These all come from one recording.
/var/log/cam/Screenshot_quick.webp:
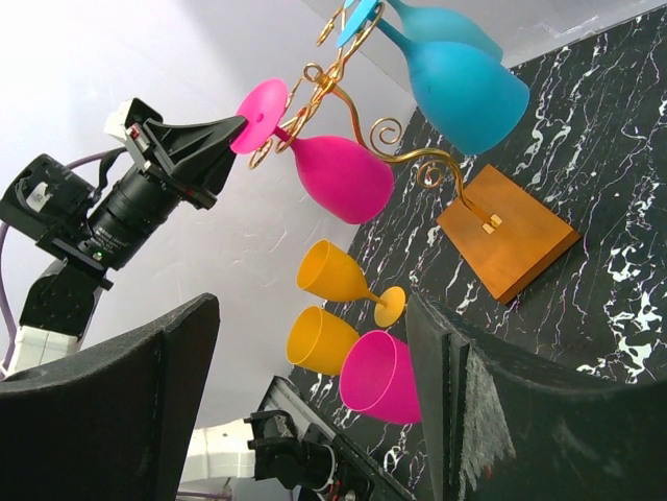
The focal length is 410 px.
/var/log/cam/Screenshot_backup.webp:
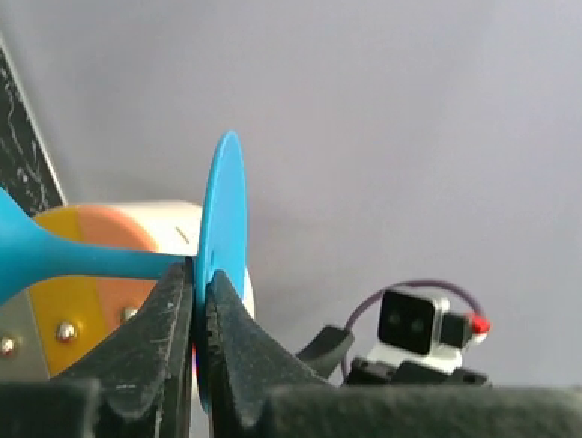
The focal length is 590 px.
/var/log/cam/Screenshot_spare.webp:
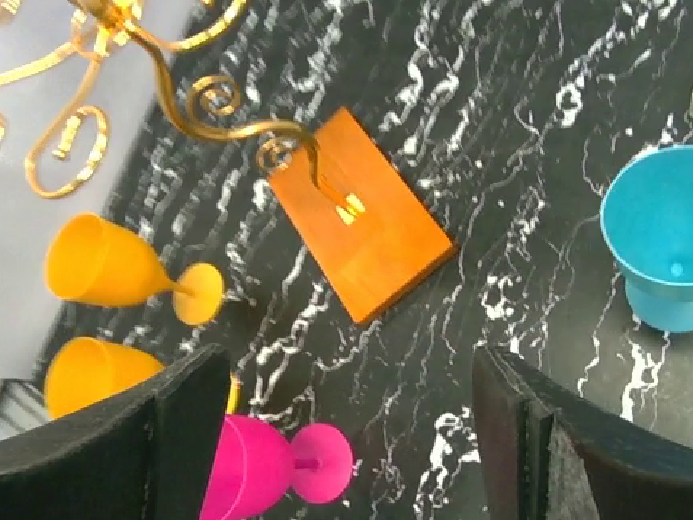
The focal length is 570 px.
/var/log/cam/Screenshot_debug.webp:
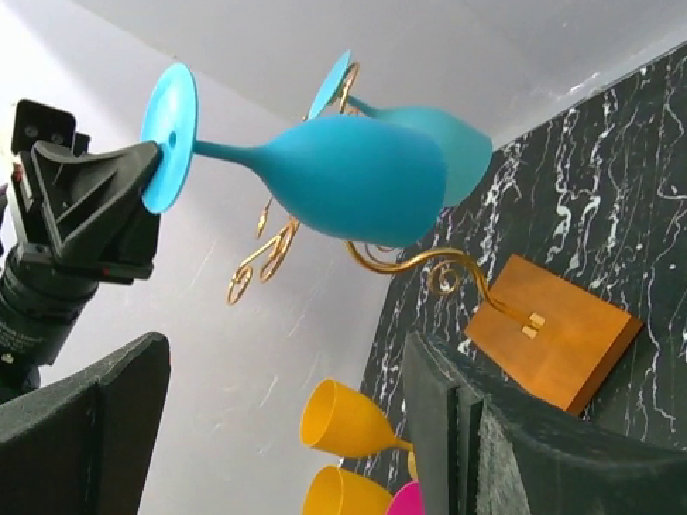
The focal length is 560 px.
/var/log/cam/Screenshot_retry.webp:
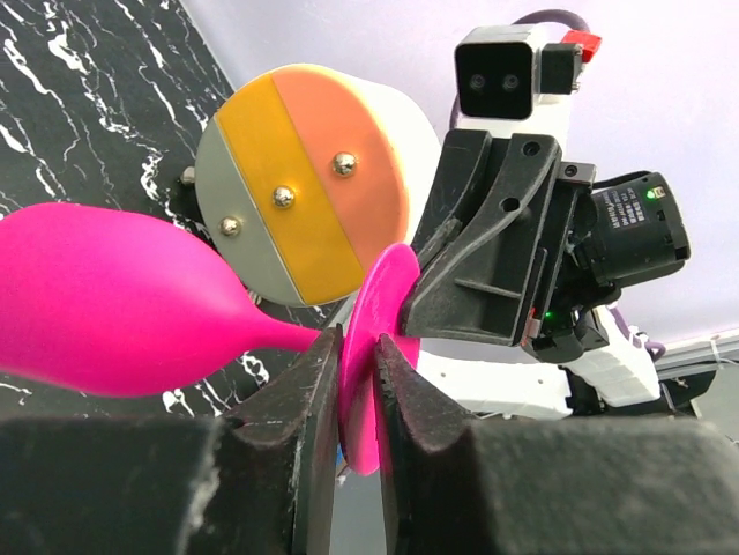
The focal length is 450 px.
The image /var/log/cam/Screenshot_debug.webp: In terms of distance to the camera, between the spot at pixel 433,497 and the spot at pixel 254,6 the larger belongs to the spot at pixel 254,6.
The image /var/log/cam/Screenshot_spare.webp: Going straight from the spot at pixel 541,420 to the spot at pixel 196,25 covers 85 cm.
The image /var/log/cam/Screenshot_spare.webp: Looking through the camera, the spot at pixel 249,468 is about 39 cm away.
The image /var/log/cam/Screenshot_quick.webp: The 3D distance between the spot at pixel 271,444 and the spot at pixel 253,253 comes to 41 cm.
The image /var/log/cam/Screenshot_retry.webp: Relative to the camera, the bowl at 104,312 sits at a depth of 16 cm.
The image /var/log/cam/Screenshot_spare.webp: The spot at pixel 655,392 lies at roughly 42 cm from the camera.
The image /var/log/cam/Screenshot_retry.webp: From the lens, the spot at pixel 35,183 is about 38 cm away.
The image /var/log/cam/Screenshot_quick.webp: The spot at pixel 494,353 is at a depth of 9 cm.
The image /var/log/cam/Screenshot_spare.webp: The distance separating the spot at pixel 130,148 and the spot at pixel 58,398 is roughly 42 cm.
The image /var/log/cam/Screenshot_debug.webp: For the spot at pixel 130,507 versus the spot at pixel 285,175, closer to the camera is the spot at pixel 130,507.
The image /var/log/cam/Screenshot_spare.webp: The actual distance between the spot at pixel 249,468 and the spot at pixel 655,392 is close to 31 cm.
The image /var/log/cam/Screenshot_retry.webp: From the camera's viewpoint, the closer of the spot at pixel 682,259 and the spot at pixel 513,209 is the spot at pixel 513,209.
